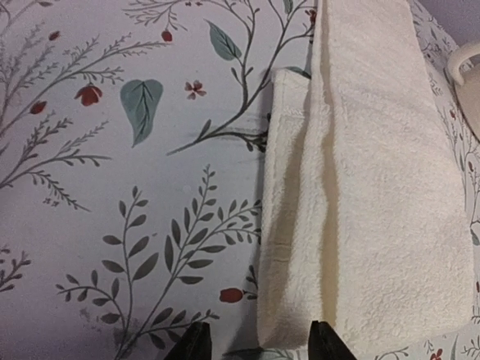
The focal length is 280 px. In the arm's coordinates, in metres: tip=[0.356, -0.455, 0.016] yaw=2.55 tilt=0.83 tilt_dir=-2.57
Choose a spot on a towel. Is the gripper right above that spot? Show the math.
Towel: pixel (366, 248)
Spot straight below the gripper: (248, 329)
Offset right in the image ≈ 0.056 m
Offset up in the image ≈ 0.034 m
Image right, in the arm's axes = (cos(yaw), sin(yaw)) = (cos(2.55), sin(2.55)) = (-0.830, 0.558)
Image up, in the arm's axes = (-sin(yaw), cos(yaw)) = (-0.558, -0.830)
Move = offset right × image right + offset up × image up = 0.056 × (-0.830, 0.558) + 0.034 × (-0.558, -0.830) = (-0.065, 0.003) m
Goal = tip + move = (0.356, -0.455) + (-0.065, 0.003) = (0.291, -0.452) m
Distance to move = √((-0.065)² + 0.003²) = 0.065 m
Lined up (within 0.02 m)? 0.065 ≥ 0.02, so no
